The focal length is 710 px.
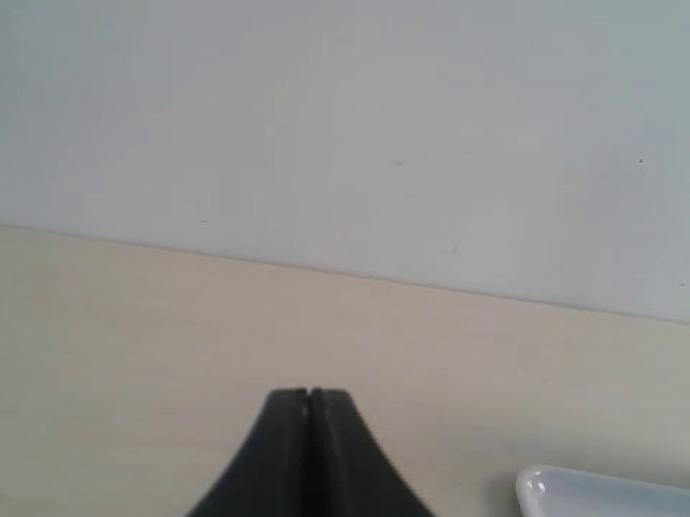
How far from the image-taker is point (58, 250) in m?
0.65

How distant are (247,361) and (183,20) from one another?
0.961ft

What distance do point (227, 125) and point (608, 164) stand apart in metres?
0.36

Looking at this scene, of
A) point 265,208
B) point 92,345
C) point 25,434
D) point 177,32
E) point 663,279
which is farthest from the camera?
point 663,279

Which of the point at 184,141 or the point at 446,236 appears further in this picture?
the point at 446,236

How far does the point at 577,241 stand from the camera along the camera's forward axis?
0.73m

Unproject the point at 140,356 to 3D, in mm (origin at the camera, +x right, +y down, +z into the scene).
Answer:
(-151, 73, 515)

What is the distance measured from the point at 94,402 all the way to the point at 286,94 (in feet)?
1.04

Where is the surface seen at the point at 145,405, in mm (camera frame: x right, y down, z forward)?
(-133, 98, 467)

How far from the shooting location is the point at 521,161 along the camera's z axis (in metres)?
0.68

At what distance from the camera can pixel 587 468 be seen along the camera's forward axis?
50.7cm

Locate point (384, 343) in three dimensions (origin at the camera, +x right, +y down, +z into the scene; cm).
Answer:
(3.4, 7.3, 60.7)

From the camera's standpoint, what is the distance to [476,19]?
2.023 ft

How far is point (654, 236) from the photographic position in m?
0.73

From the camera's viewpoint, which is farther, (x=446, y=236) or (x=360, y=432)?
(x=446, y=236)

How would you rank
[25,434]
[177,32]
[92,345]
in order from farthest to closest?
[177,32] > [92,345] > [25,434]

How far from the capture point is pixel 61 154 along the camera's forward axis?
25.26 inches

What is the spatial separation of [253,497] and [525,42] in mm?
612

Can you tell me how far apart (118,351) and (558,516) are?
320mm

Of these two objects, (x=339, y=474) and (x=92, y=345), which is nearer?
(x=339, y=474)

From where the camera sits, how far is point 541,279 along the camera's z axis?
746mm

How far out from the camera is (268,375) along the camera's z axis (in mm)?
528

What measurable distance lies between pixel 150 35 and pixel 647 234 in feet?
1.69
